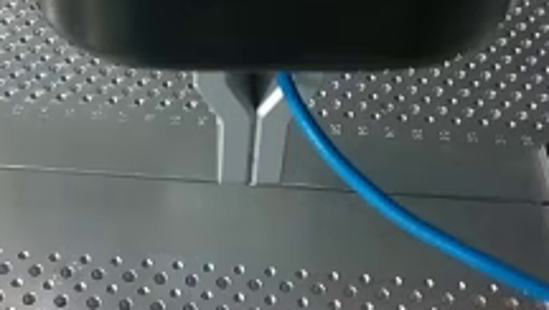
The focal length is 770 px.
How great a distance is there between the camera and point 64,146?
0.549 meters

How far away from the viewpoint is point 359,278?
508 millimetres

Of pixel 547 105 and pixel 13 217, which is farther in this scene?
pixel 547 105

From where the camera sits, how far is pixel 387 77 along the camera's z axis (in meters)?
0.625

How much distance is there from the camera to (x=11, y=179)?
0.526 m

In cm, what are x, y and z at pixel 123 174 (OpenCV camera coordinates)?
(-10.7, 1.4, 53.9)

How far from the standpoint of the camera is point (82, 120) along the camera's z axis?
565 mm

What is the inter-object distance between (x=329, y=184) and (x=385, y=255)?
6.5cm

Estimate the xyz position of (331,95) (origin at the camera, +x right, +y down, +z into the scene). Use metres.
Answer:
(0.044, -0.046, 0.605)

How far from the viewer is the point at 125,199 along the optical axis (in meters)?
0.526

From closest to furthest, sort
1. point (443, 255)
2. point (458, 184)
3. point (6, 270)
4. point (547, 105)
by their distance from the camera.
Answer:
1. point (6, 270)
2. point (443, 255)
3. point (458, 184)
4. point (547, 105)

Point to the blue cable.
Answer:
[433, 240]

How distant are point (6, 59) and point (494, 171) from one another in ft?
1.249

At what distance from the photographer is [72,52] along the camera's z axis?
24.04 inches

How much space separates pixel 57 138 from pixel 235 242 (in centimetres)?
15.5

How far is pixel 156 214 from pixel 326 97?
0.169 metres

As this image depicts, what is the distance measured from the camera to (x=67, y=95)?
1.901 ft

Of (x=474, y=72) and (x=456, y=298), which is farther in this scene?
(x=474, y=72)
